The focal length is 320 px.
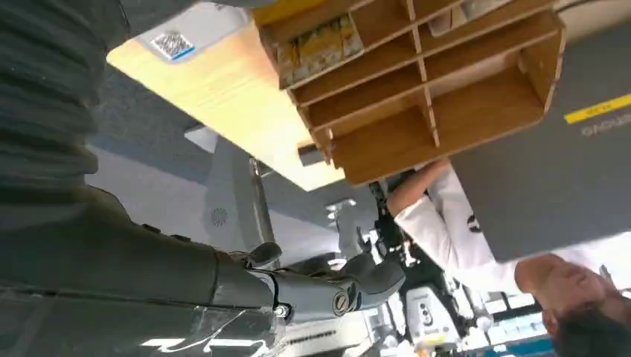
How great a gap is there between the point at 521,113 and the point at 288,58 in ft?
0.758

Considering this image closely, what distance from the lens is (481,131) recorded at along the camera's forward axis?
30.9 centimetres

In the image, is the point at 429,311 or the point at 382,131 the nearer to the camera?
the point at 382,131

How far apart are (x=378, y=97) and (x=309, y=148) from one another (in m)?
0.277

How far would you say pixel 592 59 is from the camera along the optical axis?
16.77 inches

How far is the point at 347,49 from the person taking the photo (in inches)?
7.45

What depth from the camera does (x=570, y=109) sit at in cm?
40.6

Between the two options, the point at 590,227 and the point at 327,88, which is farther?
the point at 590,227

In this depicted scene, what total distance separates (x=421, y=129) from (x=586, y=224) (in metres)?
0.214

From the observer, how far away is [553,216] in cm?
36.3

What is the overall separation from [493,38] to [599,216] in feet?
0.807

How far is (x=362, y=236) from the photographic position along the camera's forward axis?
8.105 feet

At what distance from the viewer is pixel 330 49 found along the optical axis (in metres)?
0.198

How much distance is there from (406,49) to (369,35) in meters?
0.033

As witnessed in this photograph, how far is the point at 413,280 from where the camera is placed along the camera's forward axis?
2183 millimetres

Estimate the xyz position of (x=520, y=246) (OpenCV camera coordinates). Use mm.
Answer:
(232, 75, 363)

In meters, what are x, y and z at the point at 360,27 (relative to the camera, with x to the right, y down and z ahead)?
(0.033, -0.115, 0.239)

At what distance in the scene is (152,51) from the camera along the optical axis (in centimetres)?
25.6

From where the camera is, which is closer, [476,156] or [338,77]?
[338,77]

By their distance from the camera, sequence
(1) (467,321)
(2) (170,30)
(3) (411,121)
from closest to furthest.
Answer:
(2) (170,30), (3) (411,121), (1) (467,321)

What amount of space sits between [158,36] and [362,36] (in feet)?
0.507

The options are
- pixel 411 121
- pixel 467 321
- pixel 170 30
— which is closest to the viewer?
pixel 170 30

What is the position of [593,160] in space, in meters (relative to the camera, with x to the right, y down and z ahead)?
(0.325, -0.024, 0.373)
